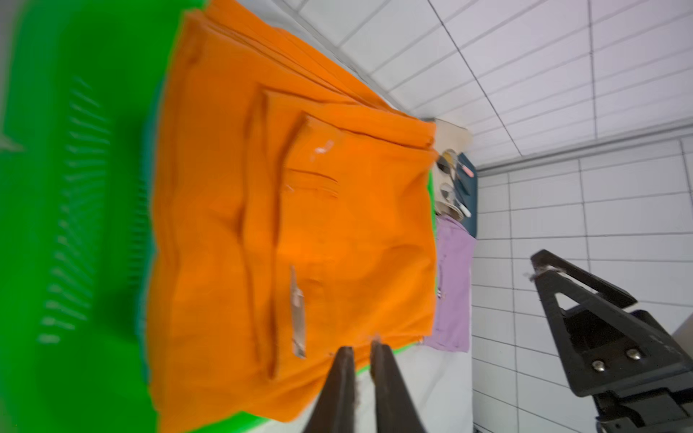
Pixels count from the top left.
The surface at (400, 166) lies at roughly 26 centimeters from the camera.
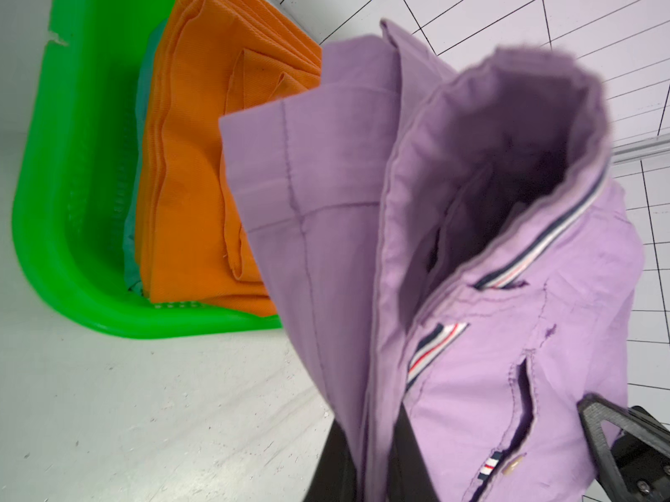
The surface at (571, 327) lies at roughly 17 centimeters from the camera.
